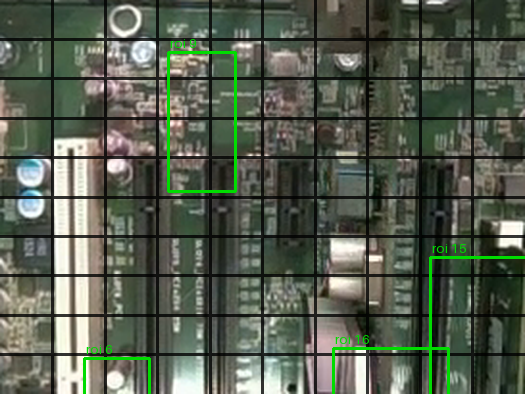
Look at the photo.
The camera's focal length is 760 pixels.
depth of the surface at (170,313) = 23 centimetres.
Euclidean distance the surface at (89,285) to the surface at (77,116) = 5 centimetres.
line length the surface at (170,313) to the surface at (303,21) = 9 centimetres.
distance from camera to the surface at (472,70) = 22 centimetres.
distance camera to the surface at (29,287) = 22 centimetres.
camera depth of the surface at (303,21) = 22 centimetres.
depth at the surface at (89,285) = 21 centimetres.
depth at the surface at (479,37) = 22 centimetres.
